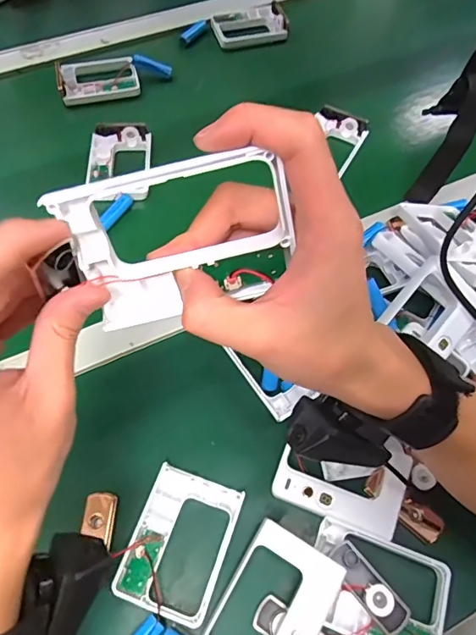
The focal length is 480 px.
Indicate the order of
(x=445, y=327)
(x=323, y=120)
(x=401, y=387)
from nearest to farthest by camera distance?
1. (x=401, y=387)
2. (x=445, y=327)
3. (x=323, y=120)

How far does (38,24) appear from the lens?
2.307 ft

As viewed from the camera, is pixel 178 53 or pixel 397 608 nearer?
pixel 397 608

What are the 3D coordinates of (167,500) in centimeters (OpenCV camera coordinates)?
(-5.3, 13.8, 36.3)

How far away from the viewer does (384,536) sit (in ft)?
1.160

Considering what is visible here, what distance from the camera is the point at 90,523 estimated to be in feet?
1.159

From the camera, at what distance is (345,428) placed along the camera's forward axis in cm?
26.8

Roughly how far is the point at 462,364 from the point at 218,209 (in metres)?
0.295

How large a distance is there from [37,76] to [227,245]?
545 millimetres

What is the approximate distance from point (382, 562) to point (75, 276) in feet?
1.001

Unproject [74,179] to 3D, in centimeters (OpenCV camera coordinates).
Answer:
(-19.3, -16.3, 57.0)

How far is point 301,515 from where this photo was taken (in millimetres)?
369

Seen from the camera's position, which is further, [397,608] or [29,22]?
[29,22]

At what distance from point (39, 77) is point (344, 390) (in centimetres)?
58.9

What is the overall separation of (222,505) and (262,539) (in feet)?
0.135

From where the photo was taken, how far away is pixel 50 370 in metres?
0.197

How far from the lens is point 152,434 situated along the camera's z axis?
397 mm

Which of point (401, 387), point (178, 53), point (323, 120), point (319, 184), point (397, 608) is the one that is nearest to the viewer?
point (319, 184)

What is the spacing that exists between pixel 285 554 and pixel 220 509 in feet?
0.187

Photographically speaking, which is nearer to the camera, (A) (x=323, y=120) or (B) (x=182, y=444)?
(B) (x=182, y=444)

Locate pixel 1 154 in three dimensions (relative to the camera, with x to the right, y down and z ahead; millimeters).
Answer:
(-275, -190, 559)

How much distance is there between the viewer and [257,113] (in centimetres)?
16.9

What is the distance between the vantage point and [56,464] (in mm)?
207
